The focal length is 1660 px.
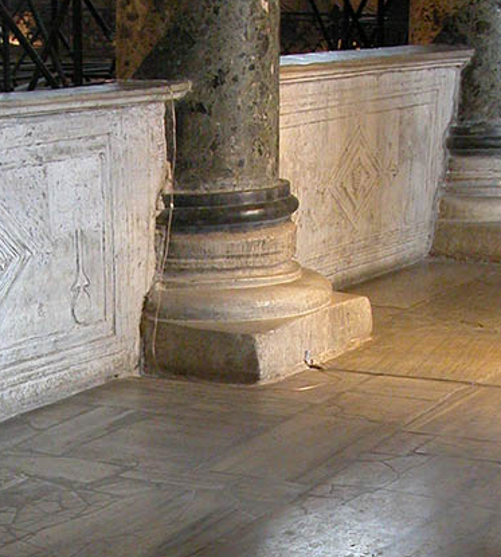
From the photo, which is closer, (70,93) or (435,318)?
(70,93)

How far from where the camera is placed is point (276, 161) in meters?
5.67

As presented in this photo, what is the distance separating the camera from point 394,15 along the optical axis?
1575 centimetres

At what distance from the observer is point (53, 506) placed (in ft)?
13.1

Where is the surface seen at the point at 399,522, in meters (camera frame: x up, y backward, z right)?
(-0.57, -3.90, 0.35)

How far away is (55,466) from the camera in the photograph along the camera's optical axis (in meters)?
4.34

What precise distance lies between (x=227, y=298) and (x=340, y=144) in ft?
5.11

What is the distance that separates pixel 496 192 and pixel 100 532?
423 cm

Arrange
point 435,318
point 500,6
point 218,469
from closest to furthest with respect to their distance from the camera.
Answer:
point 218,469 → point 435,318 → point 500,6

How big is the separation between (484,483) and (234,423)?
0.85m

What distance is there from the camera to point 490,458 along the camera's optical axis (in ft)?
14.6

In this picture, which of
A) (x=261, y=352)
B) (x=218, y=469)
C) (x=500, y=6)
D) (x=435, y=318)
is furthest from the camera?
(x=500, y=6)

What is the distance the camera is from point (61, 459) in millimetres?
4402

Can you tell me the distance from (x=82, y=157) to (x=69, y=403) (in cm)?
75

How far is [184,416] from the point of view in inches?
191

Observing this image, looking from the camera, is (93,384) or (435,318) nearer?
(93,384)

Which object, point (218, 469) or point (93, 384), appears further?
point (93, 384)

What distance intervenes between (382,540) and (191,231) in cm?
191

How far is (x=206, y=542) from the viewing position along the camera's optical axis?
3.74 metres

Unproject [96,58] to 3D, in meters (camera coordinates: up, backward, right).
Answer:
(2.27, -17.06, -1.59)

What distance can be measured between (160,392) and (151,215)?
2.07 feet

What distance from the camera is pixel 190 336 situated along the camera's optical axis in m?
5.31

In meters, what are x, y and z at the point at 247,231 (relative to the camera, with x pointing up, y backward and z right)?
(0.16, -5.49, -0.01)
